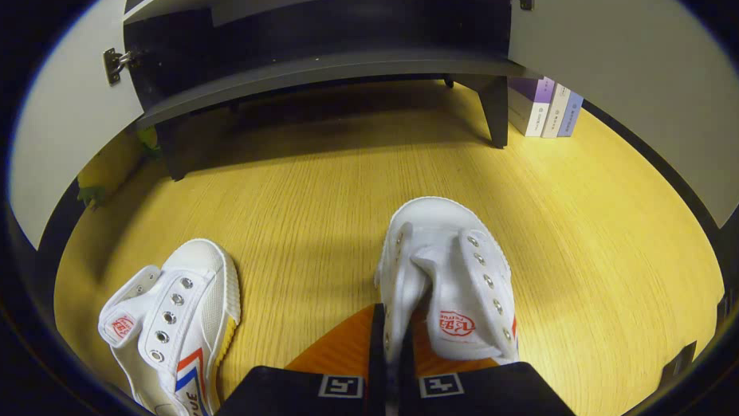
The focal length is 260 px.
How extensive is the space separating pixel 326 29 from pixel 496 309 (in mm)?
536

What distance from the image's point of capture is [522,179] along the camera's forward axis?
0.244 meters

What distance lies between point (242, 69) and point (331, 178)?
0.723ft

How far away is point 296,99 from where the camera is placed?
47.1cm

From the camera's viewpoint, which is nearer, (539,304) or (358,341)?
(358,341)

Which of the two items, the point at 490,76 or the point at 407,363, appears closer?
the point at 407,363

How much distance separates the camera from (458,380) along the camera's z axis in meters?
0.062

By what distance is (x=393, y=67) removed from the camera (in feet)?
0.652

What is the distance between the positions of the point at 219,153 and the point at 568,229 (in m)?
0.473

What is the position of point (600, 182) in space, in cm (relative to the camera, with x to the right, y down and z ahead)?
(29.9, -3.3, 22.7)

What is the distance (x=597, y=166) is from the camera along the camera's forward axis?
0.248m

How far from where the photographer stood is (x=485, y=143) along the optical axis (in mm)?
298

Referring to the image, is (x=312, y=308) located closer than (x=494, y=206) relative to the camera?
Yes

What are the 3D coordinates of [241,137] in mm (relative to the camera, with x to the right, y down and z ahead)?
(-216, -129, 372)

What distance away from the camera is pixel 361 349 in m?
0.096

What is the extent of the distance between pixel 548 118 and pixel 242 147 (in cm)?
45.6

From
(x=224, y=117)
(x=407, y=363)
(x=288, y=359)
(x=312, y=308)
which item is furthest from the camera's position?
(x=224, y=117)

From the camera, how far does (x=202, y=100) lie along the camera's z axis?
0.206m

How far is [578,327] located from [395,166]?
25.8 centimetres

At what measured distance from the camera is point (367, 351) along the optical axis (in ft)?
0.310

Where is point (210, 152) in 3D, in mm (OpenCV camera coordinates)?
(-264, -98, 352)

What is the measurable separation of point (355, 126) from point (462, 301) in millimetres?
316

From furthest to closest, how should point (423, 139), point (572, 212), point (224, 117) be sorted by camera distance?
point (224, 117) > point (423, 139) > point (572, 212)
